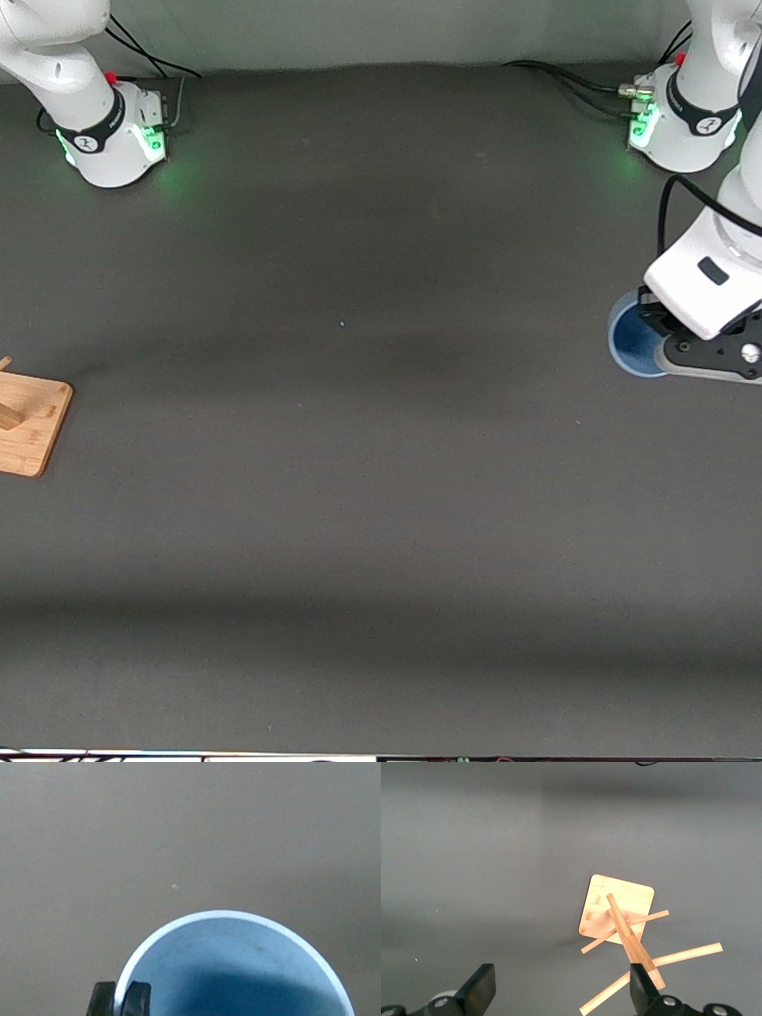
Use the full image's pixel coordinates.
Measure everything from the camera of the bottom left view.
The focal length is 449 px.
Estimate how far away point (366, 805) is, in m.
0.539
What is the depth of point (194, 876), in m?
0.565
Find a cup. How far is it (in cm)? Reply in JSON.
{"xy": [252, 1004], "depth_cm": 19.1}
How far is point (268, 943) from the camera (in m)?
0.167
